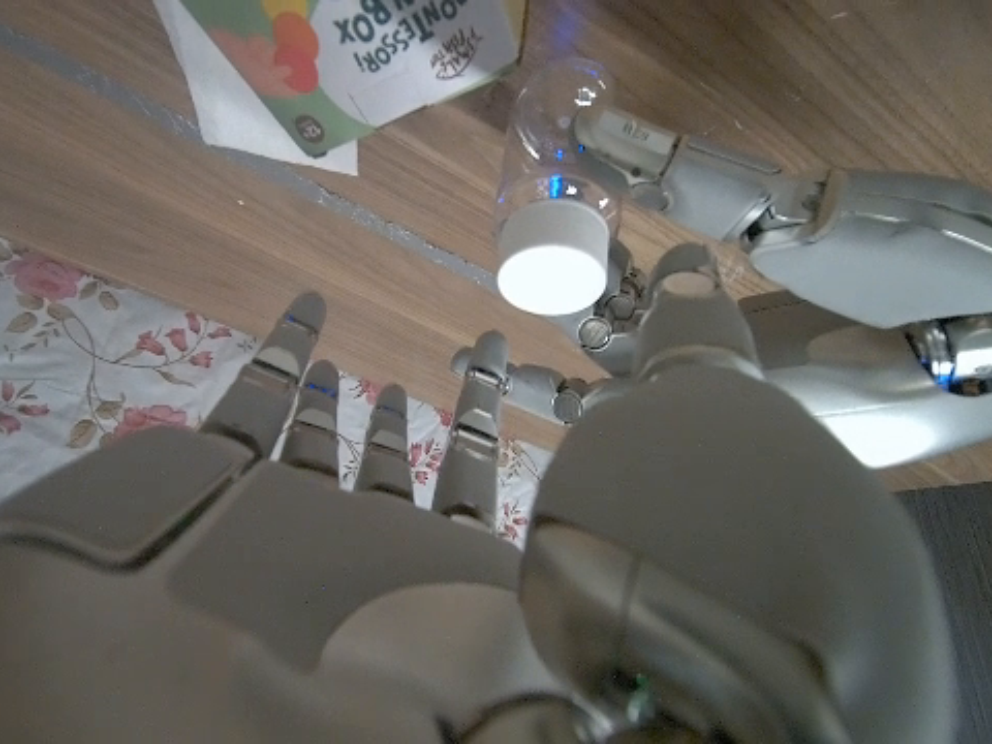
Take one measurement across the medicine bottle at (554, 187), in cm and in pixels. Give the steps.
True size ≈ 4.4 cm
Edges: (499, 187), (627, 187)
Size in the image = 627 - 499 = 128 px
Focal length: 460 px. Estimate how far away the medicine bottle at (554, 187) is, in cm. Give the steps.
Distance = focal length × true size / size in the image = 460 × 4.4 / 128 = 15.8 cm
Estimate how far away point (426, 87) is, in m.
0.16
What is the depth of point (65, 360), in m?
0.47
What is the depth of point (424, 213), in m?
0.34
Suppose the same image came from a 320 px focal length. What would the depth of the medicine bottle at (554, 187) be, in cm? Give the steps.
Distance = focal length × true size / size in the image = 320 × 4.4 / 128 = 11.0 cm
